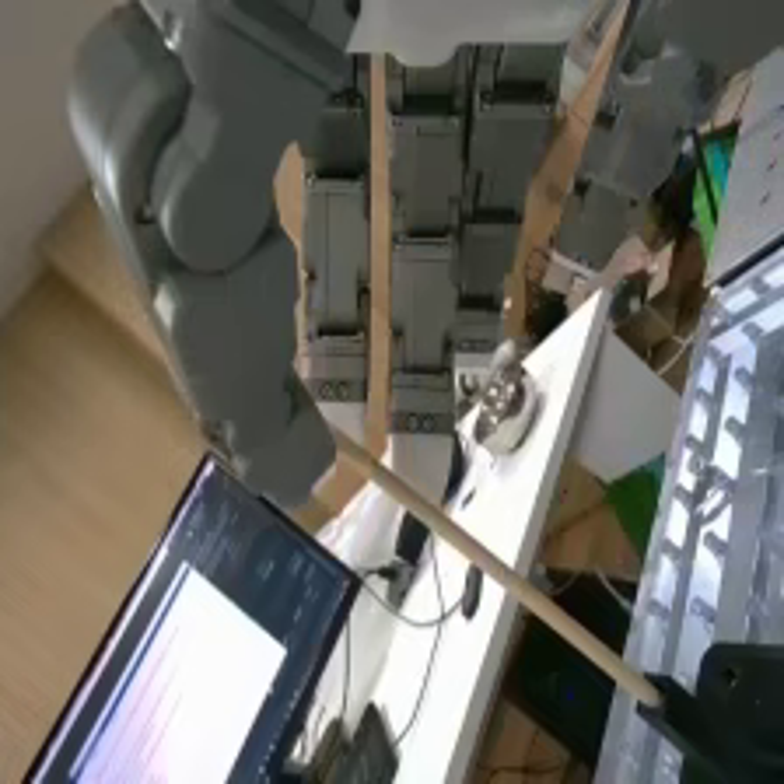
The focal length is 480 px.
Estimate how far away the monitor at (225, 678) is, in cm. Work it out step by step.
Real span: about 33.1 cm
Edge pixels: (118, 618), (304, 723)
Span in pixels = sqrt((304 - 118)^2 + (723 - 618)^2) = 214 px
Distance = focal length * real span / span in pixels = 480 * 33.1 / 214 = 74.2 cm
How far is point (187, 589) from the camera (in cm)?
79.4
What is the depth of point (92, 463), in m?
2.364
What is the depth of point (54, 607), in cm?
220.8
